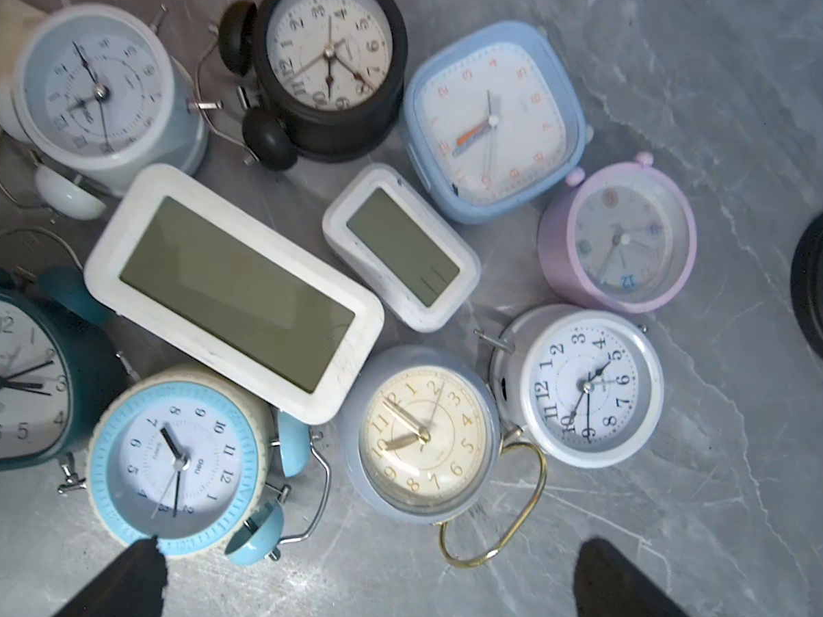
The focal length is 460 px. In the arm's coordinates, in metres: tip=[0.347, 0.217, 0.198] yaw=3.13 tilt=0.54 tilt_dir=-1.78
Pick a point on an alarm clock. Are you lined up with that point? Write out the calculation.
Alarm clock: at (495, 128)
Going straight down, the gripper lands at: (340, 429)
Error right in the image ≈ 0.086 m
Error up in the image ≈ 0.156 m
Image right, in the arm's axes = (cos(yaw), sin(yaw)) = (cos(3.13), sin(3.13)) = (-1.000, 0.012)
Image up, in the arm's axes = (-sin(yaw), cos(yaw)) = (-0.012, -1.000)
Move = error right × image right + error up × image up = 0.086 × (-1.000, 0.012) + 0.156 × (-0.012, -1.000) = (-0.088, -0.155) m
New position = tip + move = (0.347, 0.217) + (-0.088, -0.155) = (0.259, 0.062) m
Length of the move = √((-0.088)² + (-0.155)²) = 0.178 m
Lined up (within 0.02 m)? 0.178 ≥ 0.02, so no
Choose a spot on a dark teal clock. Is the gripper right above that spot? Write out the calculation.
Dark teal clock: at (25, 336)
Going straight down, the gripper lands at: (340, 429)
Error right in the image ≈ -0.151 m
Error up in the image ≈ 0.042 m
Image right, in the arm's axes = (cos(yaw), sin(yaw)) = (cos(3.13), sin(3.13)) = (-1.000, 0.012)
Image up, in the arm's axes = (-sin(yaw), cos(yaw)) = (-0.012, -1.000)
Move = error right × image right + error up × image up = -0.151 × (-1.000, 0.012) + 0.042 × (-0.012, -1.000) = (0.150, -0.044) m
New position = tip + move = (0.347, 0.217) + (0.150, -0.044) = (0.497, 0.173) m
Length of the move = √(0.150² + (-0.044)²) = 0.156 m
Lined up (within 0.02 m)? 0.156 ≥ 0.02, so no
